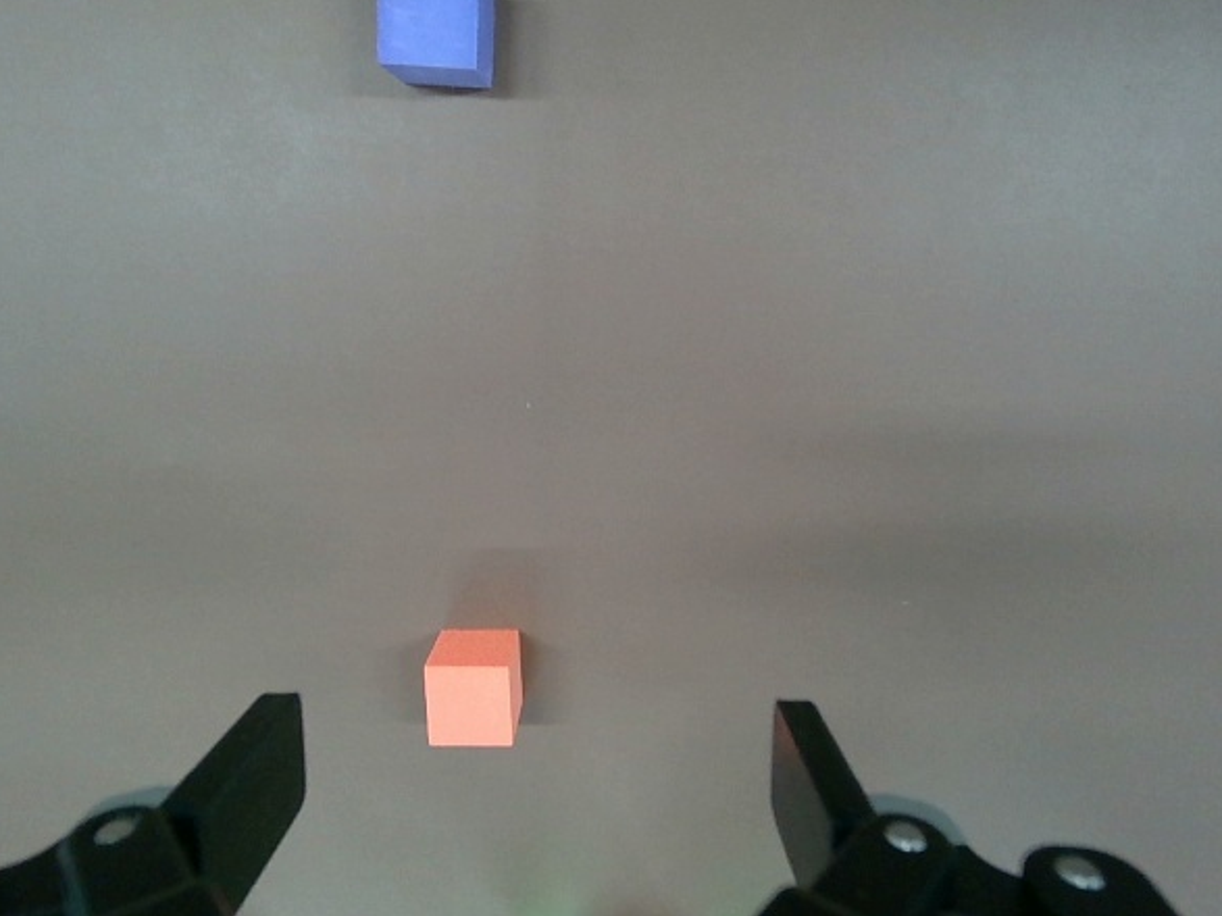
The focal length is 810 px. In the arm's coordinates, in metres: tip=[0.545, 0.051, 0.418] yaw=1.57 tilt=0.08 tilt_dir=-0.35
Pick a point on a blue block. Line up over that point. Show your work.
Blue block: pixel (434, 1)
Spot straight below the gripper: (593, 393)
Gap right in the picture ≈ -0.087 m
Gap up in the picture ≈ 0.244 m
Picture right, in the arm's axes = (cos(yaw), sin(yaw)) = (cos(1.57), sin(1.57)) = (0.001, 1.000)
Picture up, in the arm's axes = (-sin(yaw), cos(yaw)) = (-1.000, 0.001)
Move = gap right × picture right + gap up × picture up = -0.087 × (0.001, 1.000) + 0.244 × (-1.000, 0.001) = (-0.244, -0.087) m
New position = tip + move = (0.545, 0.051) + (-0.244, -0.087) = (0.301, -0.036) m
Distance to move = √((-0.244)² + (-0.087)²) = 0.259 m
Lined up before the move (within 0.02 m)? 0.259 ≥ 0.02, so no
